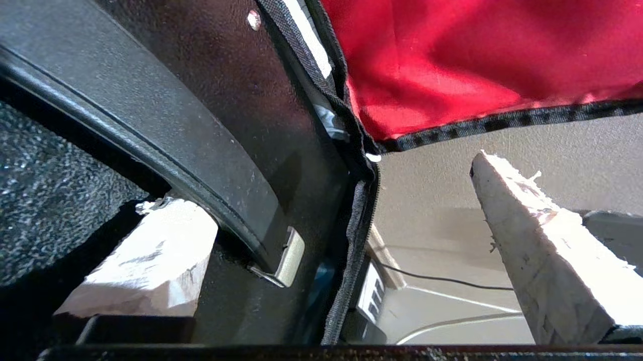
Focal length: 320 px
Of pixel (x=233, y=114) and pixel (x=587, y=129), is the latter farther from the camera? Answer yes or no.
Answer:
Yes.
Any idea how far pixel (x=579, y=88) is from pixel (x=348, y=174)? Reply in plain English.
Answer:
Somewhere around 142 mm.
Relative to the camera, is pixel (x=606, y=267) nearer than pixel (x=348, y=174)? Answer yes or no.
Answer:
Yes.
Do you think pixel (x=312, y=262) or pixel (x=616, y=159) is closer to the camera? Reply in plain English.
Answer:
Pixel (x=312, y=262) is closer.
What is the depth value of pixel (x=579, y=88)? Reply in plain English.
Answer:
Estimated at 183 mm.
